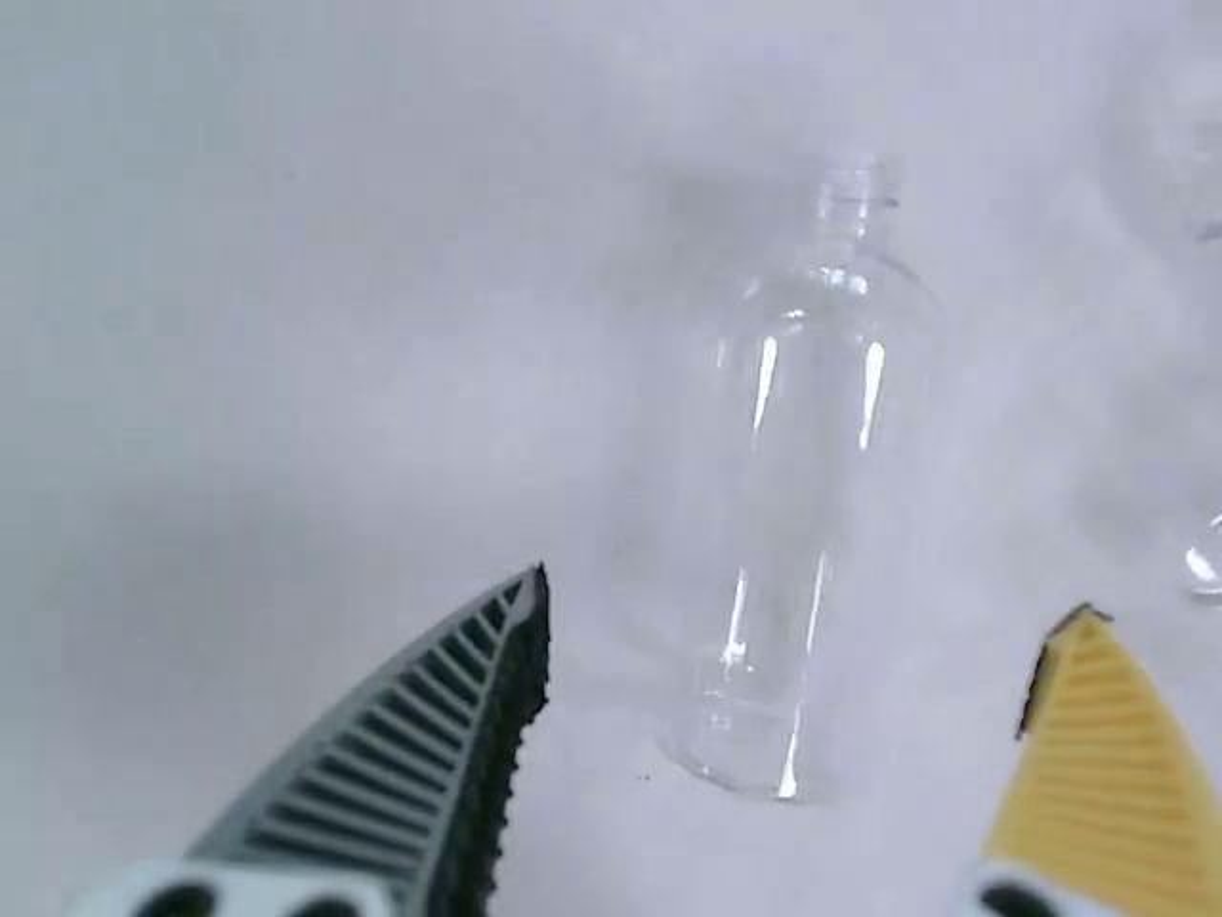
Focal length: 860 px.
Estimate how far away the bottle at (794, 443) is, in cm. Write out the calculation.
Physical size ~ 13.6 cm
Opposite edges: (756, 796), (825, 163)
Size in pixels = sqrt((825 - 756)**2 + (796 - 163)**2) = 637 px
Distance from the camera = focal length * physical size / size in pixels = 860 * 13.6 / 637 = 18.4 cm
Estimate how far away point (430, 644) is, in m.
0.11
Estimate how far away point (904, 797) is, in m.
0.19
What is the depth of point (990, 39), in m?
0.17
